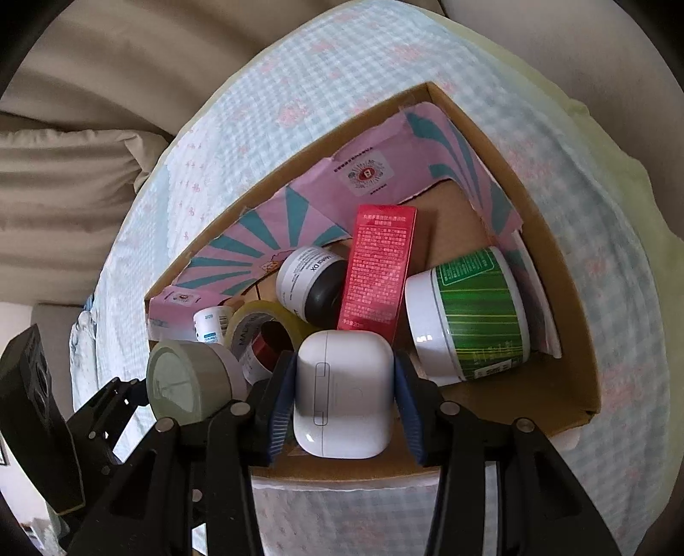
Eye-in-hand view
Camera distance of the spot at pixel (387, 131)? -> 12.1 cm.
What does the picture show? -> A gripper holds a small white rounded case over an open box of jars and packages on a patterned cloth.
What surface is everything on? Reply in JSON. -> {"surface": "pale blue checked cloth with a floral pattern"}
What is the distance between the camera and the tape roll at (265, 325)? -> 20.3 cm.
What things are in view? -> A gripper, a white rounded case, an open cardboard box, several jars, a red carton, a roll of tape and a checked cloth.
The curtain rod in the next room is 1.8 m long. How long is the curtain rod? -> 1.8 m
